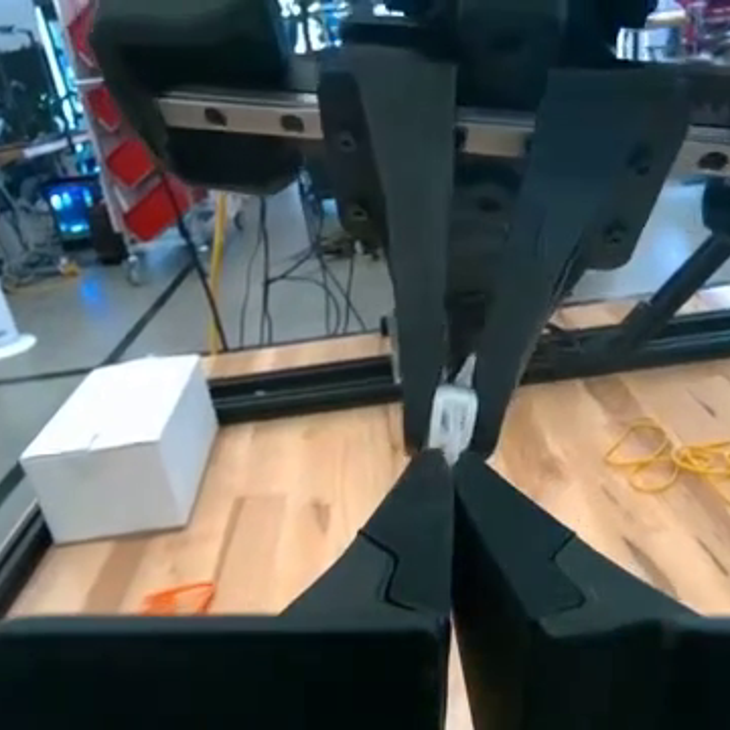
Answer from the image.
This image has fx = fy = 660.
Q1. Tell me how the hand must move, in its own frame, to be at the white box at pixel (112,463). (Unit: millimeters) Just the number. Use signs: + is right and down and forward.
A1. (-211, 167, 323)

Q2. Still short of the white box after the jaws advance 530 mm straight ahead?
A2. no

